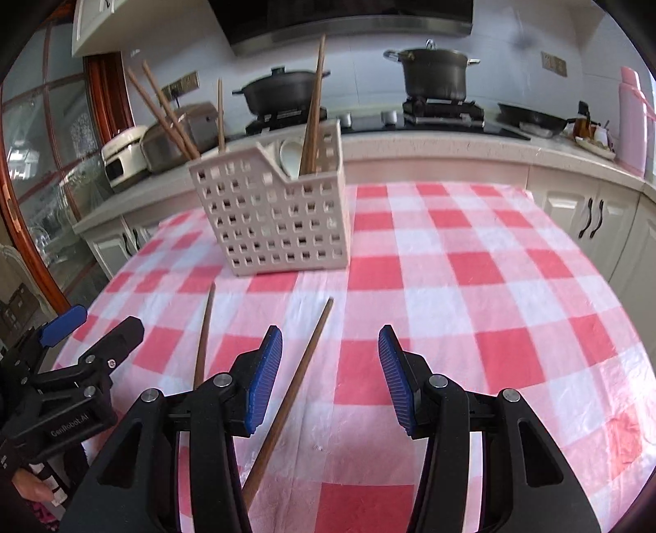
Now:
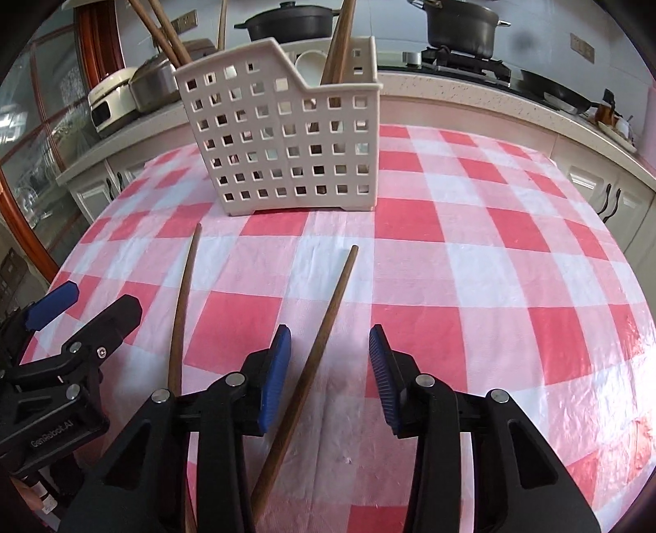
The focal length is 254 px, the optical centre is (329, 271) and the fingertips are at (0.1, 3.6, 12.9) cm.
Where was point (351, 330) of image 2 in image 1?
[325, 359]
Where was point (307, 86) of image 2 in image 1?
[286, 181]
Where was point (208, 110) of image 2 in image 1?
[216, 197]
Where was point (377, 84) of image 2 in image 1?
[338, 173]
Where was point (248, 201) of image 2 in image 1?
[251, 265]
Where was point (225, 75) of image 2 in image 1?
[227, 170]
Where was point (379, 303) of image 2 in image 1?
[347, 339]
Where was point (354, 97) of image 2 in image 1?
[321, 185]
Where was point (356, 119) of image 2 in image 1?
[325, 201]
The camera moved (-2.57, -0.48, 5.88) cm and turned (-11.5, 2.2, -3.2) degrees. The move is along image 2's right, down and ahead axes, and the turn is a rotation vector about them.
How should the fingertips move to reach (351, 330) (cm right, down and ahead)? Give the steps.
Same point in image 1: (325, 359)
Lens distortion: small
With the camera's turn undone = (325, 359) rotated by (11.5, -2.2, 3.2) degrees = (312, 304)
Disparity in x = 312 - 351 = -39 px
Pixels from centre = 312 - 329 = -17 px
Depth = (focal length * move right - pixels from centre * move ahead) / disparity = (254 * (-2.57) - (-17) * 5.88) / (-39) = (-652.78 - (-99.96)) / (-39) = -552.82 / (-39) = 14.2 cm
Right of the camera = (x - centre x) * depth / focal length = (351 - 329) * 14.2 / 254 = 1.2 cm
Down from the camera = (y - centre y) * depth / focal length = (330 - 271) * 14.2 / 254 = 3.3 cm
Offset = (right, down, depth) - fingertips = (1.2, 3.3, 14.2) - (0.1, 3.6, 12.9) = (1.1, -0.3, 1.3) cm
Between the fingers? maybe
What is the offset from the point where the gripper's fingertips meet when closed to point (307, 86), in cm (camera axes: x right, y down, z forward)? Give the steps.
Same point in image 1: (286, 181)
Lens distortion: significant, but it mostly cancels in the depth
With the camera's turn undone = (286, 181) rotated by (11.5, -2.2, 3.2) degrees = (278, 114)
Disparity in x = 278 - 307 = -29 px
Pixels from centre = 278 - 329 = -51 px
Depth = (focal length * move right - pixels from centre * move ahead) / disparity = (254 * (-2.57) - (-51) * 5.88) / (-29) = (-652.78 - (-299.88)) / (-29) = -352.9 / (-29) = 12.2 cm
Right of the camera: about -1.3 cm
Down from the camera: about -11.0 cm
Offset = (right, down, depth) - fingertips = (-1.3, -11.0, 12.2) - (0.1, 3.6, 12.9) = (-1.4, -14.6, -0.7) cm
Between the fingers? no
